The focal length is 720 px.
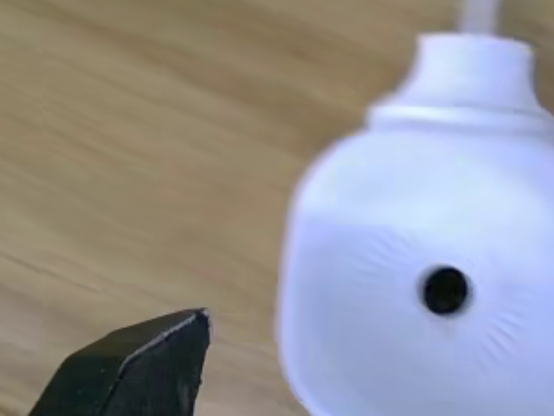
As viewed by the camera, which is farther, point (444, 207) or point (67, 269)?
point (67, 269)

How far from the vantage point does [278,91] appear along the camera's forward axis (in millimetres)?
165

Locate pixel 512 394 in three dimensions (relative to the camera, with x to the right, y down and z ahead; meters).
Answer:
(0.037, 0.029, 0.107)

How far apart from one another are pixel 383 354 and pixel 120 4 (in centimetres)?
10.6

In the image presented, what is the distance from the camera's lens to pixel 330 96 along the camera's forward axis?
16.2 cm

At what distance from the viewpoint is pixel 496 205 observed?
0.109 m

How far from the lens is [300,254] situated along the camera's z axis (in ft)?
0.381

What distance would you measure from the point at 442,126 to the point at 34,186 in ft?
0.339

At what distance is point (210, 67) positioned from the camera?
0.552ft

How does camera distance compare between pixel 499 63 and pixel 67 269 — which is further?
pixel 67 269

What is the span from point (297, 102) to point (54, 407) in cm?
10.4

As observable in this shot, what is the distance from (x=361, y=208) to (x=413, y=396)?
0.101ft

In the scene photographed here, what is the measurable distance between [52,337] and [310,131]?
3.10 inches

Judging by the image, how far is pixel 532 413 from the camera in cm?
10.7

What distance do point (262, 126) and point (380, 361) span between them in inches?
2.82

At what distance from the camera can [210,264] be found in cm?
16.9

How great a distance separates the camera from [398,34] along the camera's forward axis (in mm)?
157

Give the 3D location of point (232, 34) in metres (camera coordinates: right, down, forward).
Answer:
(-0.009, -0.039, 0.167)

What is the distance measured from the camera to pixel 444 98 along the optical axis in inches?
4.89

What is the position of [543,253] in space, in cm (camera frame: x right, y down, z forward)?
(4.1, 0.7, 10.7)
